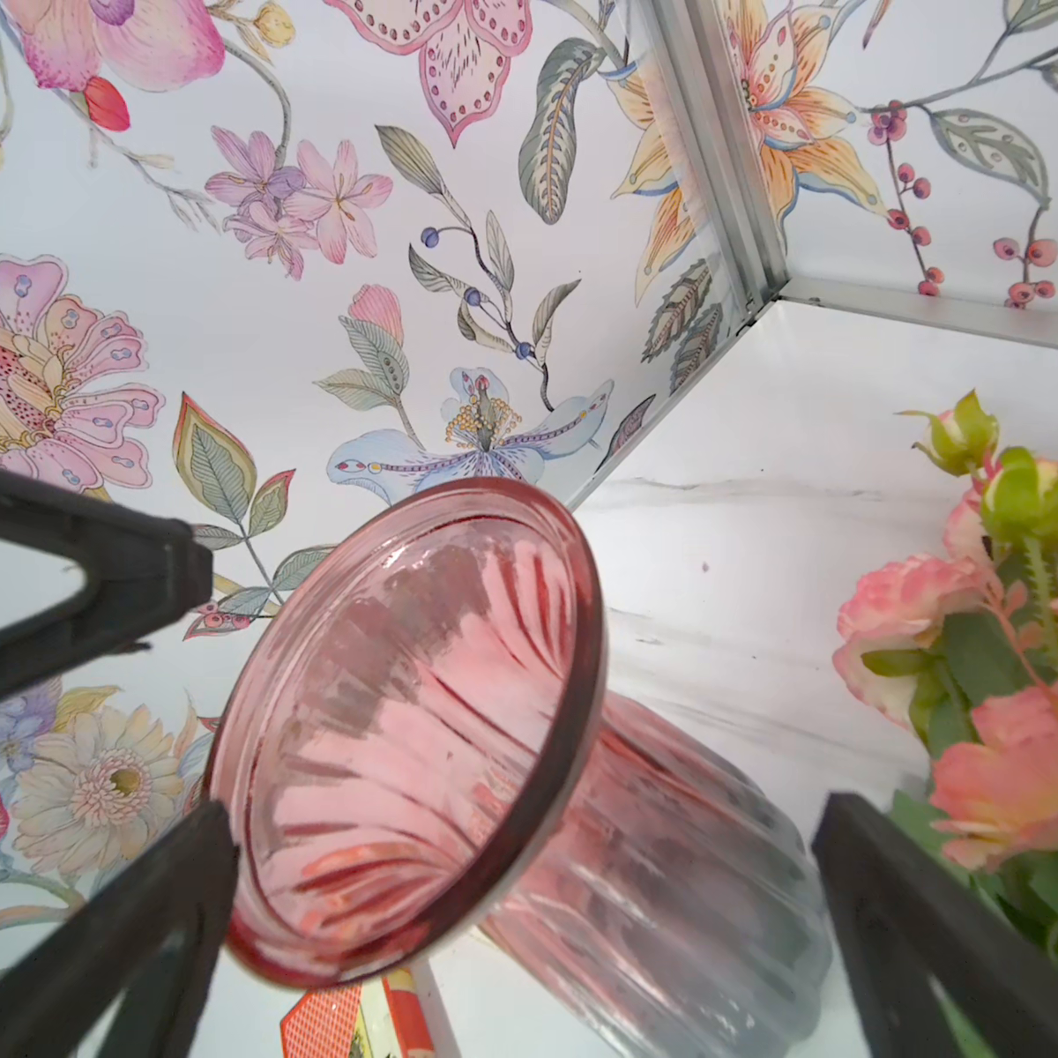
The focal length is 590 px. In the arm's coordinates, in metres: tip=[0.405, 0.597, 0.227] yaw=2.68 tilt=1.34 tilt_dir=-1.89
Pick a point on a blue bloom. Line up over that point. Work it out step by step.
Blue bloom: pixel (380, 460)
Spot straight below the gripper: (810, 1056)
Gap right in the image ~ -0.177 m
Gap up in the image ~ 0.308 m
Image right, in the arm's axes = (cos(yaw), sin(yaw)) = (cos(2.68), sin(2.68)) = (-0.895, 0.445)
Image up, in the arm's axes = (-sin(yaw), cos(yaw)) = (-0.445, -0.895)
Move = gap right * image right + gap up * image up = -0.177 * (-0.895, 0.445) + 0.308 * (-0.445, -0.895) = (0.021, -0.354) m
New position = tip + move = (0.405, 0.597) + (0.021, -0.354) = (0.426, 0.243) m
Distance to move = sqrt(0.021**2 + (-0.354)**2) = 0.355 m
Lined up already (within 0.02 m)? 0.355 >= 0.02, so no
